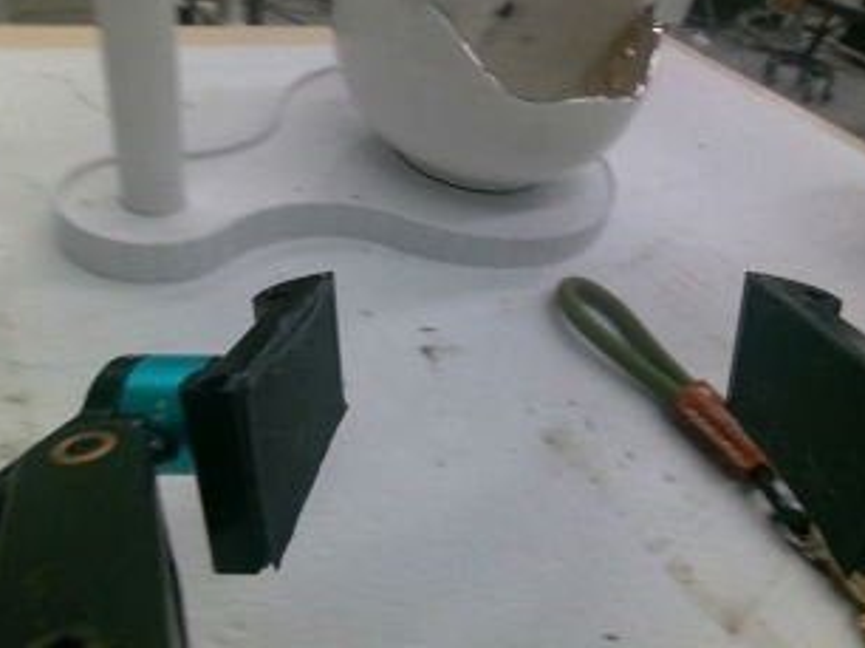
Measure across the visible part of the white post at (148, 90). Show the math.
Physical span ≈ 1.9 cm
Opposite edges: (108, 93), (176, 89)
Apparent span = √((176 - 108)² + (93 - 89)²) = 68 px
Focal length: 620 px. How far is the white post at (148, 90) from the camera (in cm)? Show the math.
Depth = focal length × physical span / apparent span = 620 × 1.9 / 68 = 17.3 cm
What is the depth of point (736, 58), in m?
3.181
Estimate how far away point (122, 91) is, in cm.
18.2
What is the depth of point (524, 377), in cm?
21.3
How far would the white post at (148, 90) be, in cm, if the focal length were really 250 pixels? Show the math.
Depth = focal length × physical span / apparent span = 250 × 1.9 / 68 = 7.0 cm
